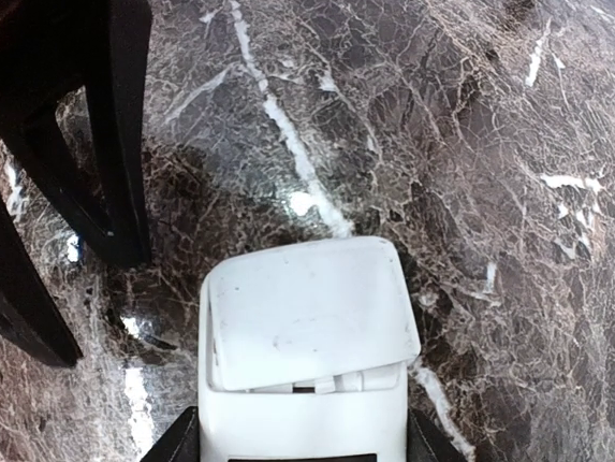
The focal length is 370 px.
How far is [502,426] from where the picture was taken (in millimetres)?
98

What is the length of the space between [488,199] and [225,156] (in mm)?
97

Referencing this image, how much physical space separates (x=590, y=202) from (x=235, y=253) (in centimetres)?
15.0

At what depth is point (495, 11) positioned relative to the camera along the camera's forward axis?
6.69 inches

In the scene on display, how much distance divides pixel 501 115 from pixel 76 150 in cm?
17.8

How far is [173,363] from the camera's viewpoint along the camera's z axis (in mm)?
101

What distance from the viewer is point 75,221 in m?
0.100

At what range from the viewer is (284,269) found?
91 millimetres

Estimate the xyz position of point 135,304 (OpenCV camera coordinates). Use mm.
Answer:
(-54, 23, 106)

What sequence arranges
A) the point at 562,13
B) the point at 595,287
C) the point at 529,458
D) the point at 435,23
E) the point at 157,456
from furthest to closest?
the point at 562,13 → the point at 435,23 → the point at 595,287 → the point at 529,458 → the point at 157,456

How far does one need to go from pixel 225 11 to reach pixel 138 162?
107 mm

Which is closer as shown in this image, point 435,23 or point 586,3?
point 435,23

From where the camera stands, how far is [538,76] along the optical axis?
0.153m

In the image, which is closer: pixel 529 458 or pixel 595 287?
pixel 529 458

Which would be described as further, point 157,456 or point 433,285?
point 433,285

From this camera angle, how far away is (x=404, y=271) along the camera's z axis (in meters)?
0.114

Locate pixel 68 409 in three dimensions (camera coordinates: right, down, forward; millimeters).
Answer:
(-78, 58, 92)

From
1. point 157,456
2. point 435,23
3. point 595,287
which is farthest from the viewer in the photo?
point 435,23

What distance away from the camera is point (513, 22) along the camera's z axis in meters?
0.168

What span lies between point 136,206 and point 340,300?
6.0 centimetres

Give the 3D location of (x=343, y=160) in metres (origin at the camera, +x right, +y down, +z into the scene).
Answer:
(0.013, -0.025, 0.127)

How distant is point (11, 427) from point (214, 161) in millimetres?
123

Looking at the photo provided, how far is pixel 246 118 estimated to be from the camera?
0.431 feet
